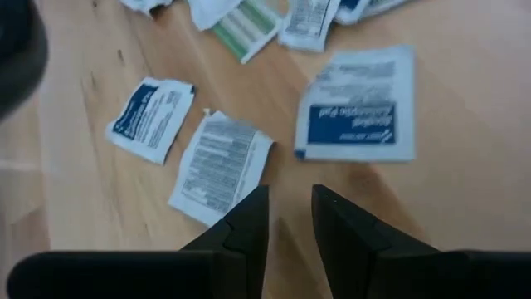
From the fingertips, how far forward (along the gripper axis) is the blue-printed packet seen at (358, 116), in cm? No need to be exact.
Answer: 2 centimetres.
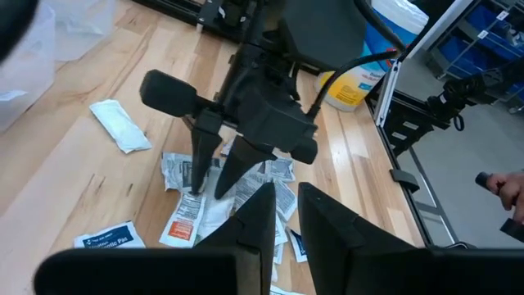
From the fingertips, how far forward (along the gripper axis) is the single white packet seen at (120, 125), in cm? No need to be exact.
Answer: 21 centimetres.
